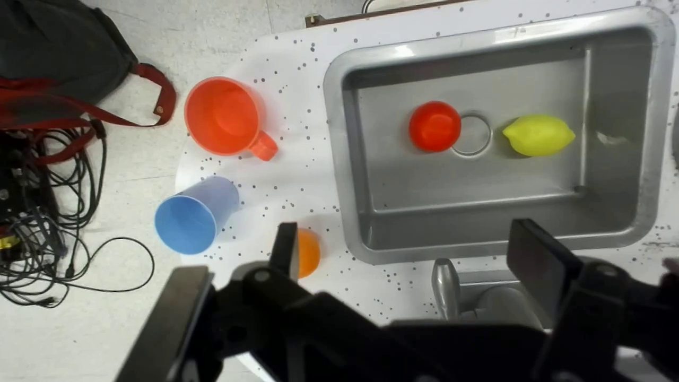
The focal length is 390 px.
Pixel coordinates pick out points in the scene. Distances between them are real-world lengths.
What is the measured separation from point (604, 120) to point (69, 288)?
1.293m

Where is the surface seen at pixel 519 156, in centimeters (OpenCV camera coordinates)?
(16.9, -3.2, 36.4)

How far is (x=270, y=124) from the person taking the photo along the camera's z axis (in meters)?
0.329

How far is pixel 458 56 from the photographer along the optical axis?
294mm

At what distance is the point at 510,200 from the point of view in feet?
1.228

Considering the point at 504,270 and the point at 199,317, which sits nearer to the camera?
the point at 199,317

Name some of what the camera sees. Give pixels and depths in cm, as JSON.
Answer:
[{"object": "sink", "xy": [467, 183], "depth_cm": 37.7}, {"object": "counter", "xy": [297, 180], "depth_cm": 34.0}, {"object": "lemon", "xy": [539, 135], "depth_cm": 32.6}, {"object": "orange ball", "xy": [309, 253], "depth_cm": 32.7}, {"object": "red-orange cup", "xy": [220, 116], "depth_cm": 32.6}, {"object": "blue cup", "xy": [219, 195], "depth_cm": 31.4}]

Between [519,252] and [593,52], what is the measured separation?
266 mm

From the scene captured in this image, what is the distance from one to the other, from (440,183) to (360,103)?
4.30 inches

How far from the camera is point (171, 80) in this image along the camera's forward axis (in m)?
0.893

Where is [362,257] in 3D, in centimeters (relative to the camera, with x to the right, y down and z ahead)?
(2.0, 5.8, 33.7)

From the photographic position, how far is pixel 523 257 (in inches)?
5.84

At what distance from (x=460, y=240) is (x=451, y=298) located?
0.210ft

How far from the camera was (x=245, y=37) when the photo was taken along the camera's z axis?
2.793 ft

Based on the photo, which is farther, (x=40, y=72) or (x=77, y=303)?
(x=77, y=303)

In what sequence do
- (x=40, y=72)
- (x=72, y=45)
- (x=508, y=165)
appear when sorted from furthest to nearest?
(x=72, y=45), (x=40, y=72), (x=508, y=165)

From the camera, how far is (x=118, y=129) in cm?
93.7

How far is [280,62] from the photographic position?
0.312 m
